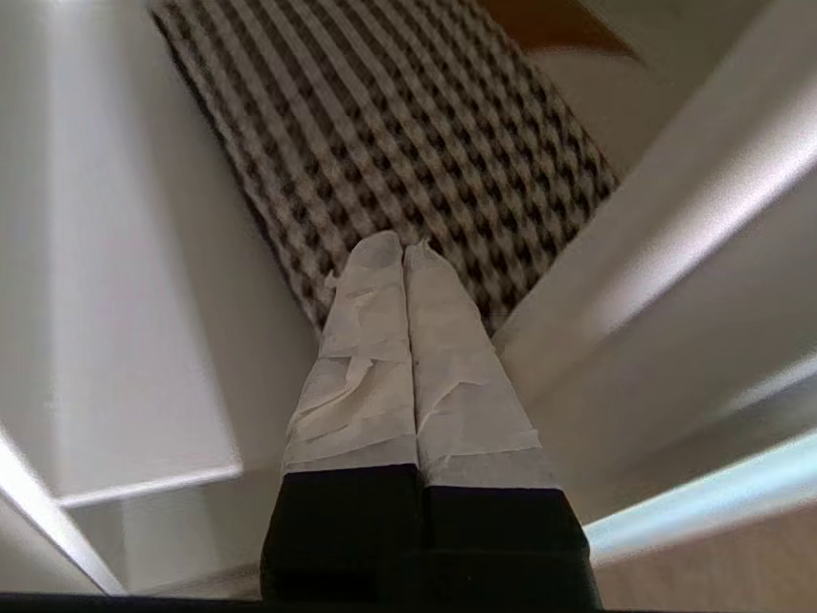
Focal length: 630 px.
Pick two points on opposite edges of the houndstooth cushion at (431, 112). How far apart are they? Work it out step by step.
Real span ≈ 26.2 cm
Endpoints: (249, 206), (530, 62)
Span in the image = √((530 − 249)² + (206 − 62)²) = 316 px
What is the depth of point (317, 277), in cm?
42.6
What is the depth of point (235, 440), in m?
0.413
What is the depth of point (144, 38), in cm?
63.0
